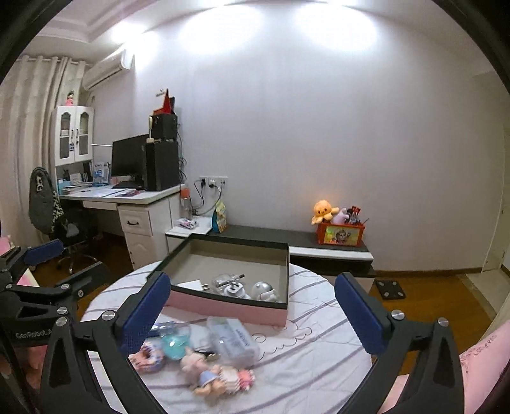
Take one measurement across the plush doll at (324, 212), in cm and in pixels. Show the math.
Real span ≈ 13.8 cm
Edges: (321, 200), (326, 220)
Span in pixels = √((326 − 321)² + (220 − 200)²) = 21 px
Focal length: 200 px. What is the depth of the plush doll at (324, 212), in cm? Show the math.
Distance = focal length × real span / span in pixels = 200 × 13.8 / 21 = 131.4 cm
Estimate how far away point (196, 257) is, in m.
0.51
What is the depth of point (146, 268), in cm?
44.8
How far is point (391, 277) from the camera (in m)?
1.42
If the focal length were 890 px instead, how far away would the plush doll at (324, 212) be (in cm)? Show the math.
Distance = focal length × real span / span in pixels = 890 × 13.8 / 21 = 584.9 cm
